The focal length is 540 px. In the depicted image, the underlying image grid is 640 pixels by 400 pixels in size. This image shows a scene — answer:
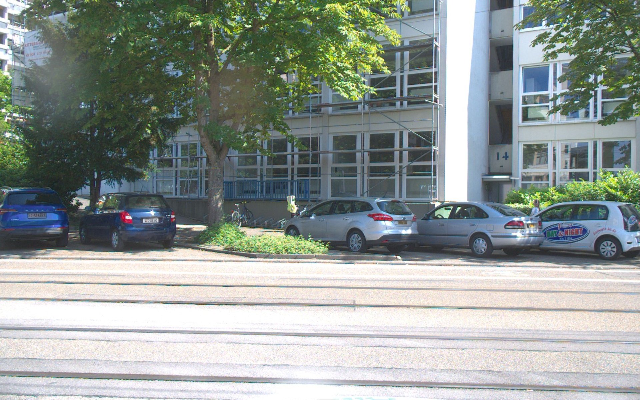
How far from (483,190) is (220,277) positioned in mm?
20947

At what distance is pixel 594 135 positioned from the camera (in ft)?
84.3

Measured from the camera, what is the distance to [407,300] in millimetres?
7578

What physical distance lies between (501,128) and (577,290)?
25.3 m

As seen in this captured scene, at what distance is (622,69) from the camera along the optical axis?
56.7 ft

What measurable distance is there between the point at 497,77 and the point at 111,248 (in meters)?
21.7

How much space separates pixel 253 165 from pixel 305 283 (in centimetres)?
2021

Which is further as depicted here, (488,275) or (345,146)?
(345,146)

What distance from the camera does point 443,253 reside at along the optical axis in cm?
1478

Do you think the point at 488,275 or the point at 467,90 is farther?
the point at 467,90

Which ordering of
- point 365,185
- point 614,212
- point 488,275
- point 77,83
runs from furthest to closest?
point 365,185, point 77,83, point 614,212, point 488,275

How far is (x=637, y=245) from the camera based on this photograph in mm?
13637

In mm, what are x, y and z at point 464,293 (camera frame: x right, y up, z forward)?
(2109, -1396, 8158)

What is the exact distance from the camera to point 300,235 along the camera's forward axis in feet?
51.9

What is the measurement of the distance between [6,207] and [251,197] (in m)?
13.8

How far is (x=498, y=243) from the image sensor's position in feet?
44.8

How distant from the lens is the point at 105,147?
1899cm

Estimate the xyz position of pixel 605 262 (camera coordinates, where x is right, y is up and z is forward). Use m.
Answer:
(6.67, -1.49, 12.80)

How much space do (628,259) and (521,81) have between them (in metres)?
15.8

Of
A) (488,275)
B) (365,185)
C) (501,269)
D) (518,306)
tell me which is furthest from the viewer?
(365,185)

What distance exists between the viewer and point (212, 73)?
52.8ft

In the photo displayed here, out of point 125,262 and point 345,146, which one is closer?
point 125,262

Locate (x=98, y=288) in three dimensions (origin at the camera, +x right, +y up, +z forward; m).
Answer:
(-3.55, -1.37, 8.44)
